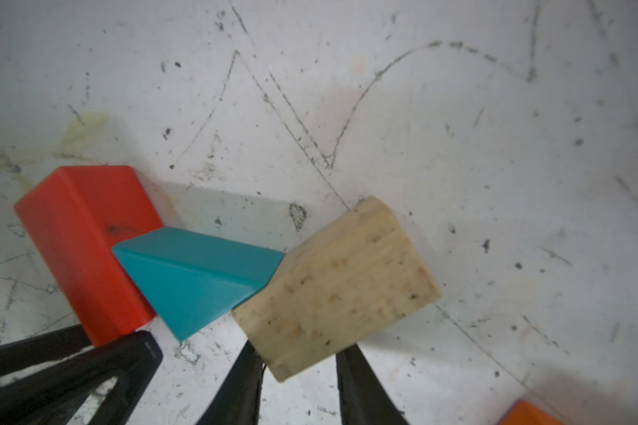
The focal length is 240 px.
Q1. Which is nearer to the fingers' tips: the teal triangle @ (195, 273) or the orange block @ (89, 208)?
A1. teal triangle

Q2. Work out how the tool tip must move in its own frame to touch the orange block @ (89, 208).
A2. left 2.9 inches, then up 2.0 inches, then forward 0.5 inches

